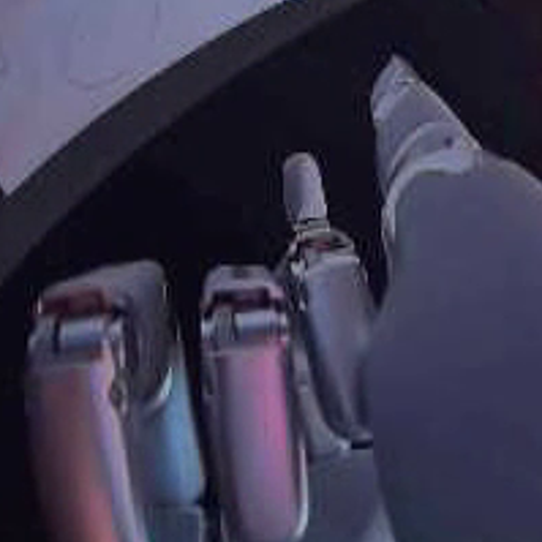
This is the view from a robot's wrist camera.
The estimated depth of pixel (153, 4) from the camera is 21 cm.
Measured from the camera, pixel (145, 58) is 24 cm away.
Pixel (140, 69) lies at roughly 25 cm from the camera.
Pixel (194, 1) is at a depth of 23 cm.
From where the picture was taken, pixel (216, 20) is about 27 cm away.
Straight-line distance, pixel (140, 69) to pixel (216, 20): 7 cm.
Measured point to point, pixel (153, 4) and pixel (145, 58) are 4 cm apart.
